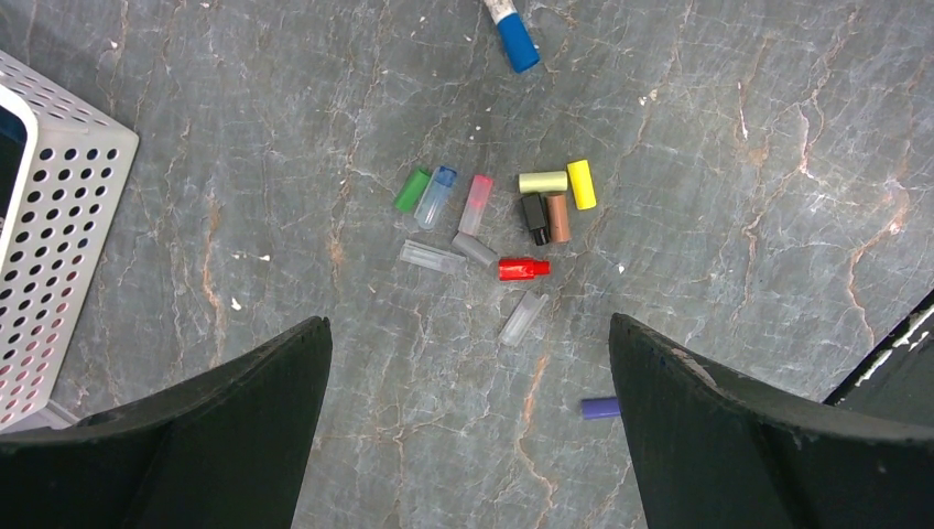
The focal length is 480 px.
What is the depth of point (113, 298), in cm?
38.4
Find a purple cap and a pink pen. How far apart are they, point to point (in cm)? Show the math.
Purple cap: pixel (598, 408), depth ≈ 33.0 cm
Pink pen: pixel (481, 186), depth ≈ 31.1 cm
Gap in the image plane ≈ 17.1 cm
Depth gap = 33.0 − 31.1 = 1.9 cm
Distance = √(gap in the image plane² + depth gap²) = √(17.1² + 1.9²) = 17.2 cm
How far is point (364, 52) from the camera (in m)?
0.314
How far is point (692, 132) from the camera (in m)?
0.292
